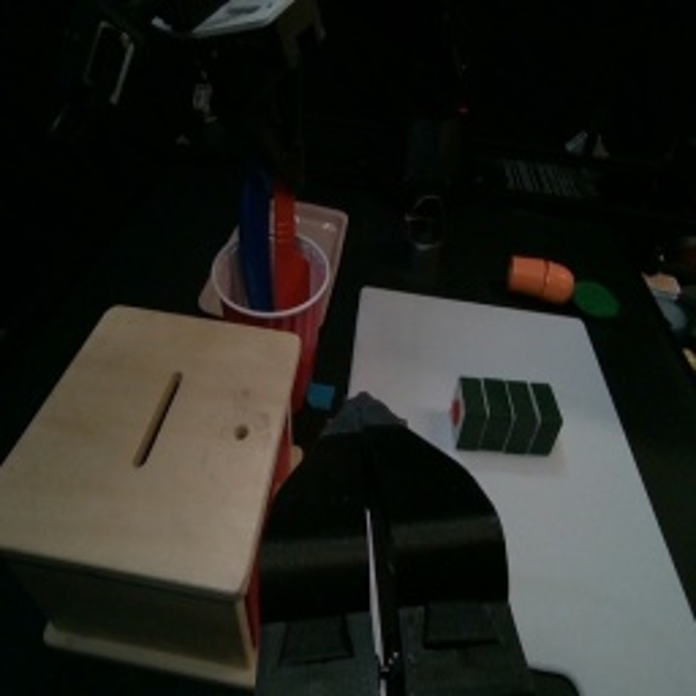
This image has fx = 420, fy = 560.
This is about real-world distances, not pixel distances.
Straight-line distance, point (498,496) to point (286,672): 353 mm.
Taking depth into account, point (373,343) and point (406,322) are 54 mm apart.
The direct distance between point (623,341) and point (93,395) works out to 577 mm.
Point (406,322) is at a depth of 521 mm.
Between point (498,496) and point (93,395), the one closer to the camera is point (93,395).
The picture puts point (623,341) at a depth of 528 mm.
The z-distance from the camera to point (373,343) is 494 mm.
